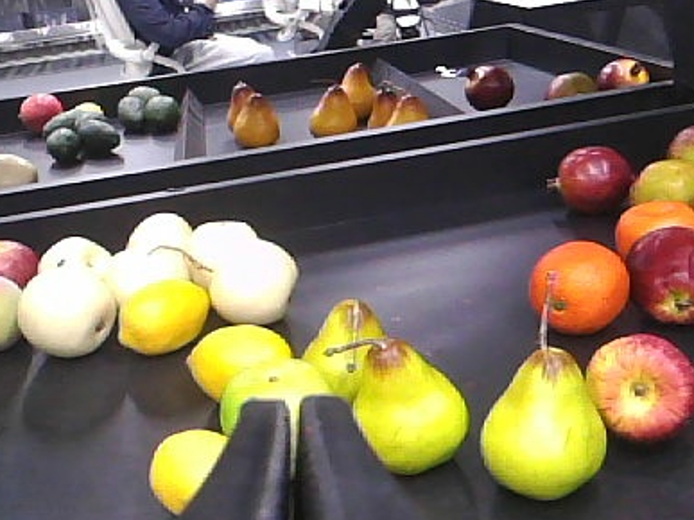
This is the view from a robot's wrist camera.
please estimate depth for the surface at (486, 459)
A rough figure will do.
~56 centimeters

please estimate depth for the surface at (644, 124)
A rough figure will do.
~111 centimeters

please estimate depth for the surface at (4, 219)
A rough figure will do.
~100 centimeters

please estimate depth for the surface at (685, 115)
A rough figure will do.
~112 centimeters

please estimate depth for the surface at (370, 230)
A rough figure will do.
~104 centimeters

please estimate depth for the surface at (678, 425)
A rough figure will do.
~57 centimeters

